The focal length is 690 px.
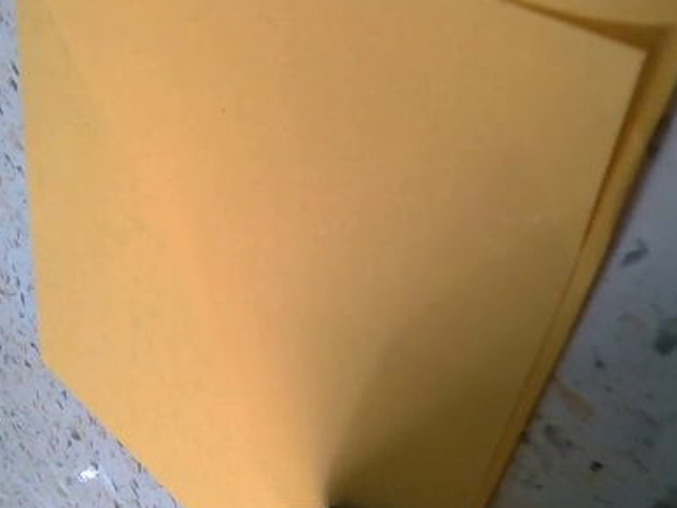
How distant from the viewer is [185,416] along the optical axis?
0.363 feet

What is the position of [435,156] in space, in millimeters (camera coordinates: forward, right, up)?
(64, 9, 9)

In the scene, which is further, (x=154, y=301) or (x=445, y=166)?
(x=154, y=301)

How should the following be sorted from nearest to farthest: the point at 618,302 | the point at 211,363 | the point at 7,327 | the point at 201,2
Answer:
the point at 618,302
the point at 201,2
the point at 211,363
the point at 7,327

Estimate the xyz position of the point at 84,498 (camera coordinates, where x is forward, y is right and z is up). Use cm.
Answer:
(15.4, -5.9, -5.7)

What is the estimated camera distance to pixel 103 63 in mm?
97

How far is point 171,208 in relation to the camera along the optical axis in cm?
9.6

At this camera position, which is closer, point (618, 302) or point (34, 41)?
point (618, 302)

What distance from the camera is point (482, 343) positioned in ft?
0.217

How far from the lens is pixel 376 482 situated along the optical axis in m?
0.083

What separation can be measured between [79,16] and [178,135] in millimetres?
25

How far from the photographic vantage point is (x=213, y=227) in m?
0.090

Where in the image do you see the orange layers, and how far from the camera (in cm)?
(325, 187), 7.4 cm

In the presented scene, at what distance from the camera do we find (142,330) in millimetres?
112

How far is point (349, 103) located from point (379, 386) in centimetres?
3.1

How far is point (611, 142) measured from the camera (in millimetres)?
53

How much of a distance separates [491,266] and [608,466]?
2.1 cm

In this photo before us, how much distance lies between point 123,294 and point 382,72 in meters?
0.067
